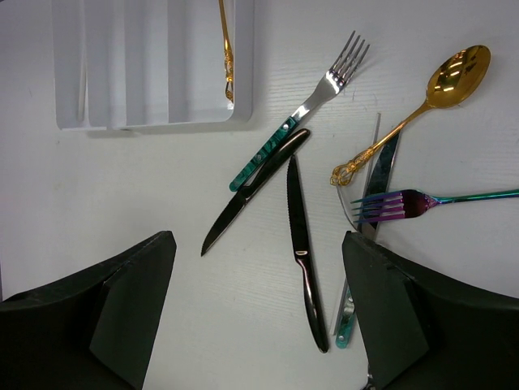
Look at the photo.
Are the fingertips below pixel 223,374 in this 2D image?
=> No.
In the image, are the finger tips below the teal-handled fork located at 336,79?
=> Yes.
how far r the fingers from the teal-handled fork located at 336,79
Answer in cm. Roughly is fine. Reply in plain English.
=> About 23 centimeters from the teal-handled fork located at 336,79.
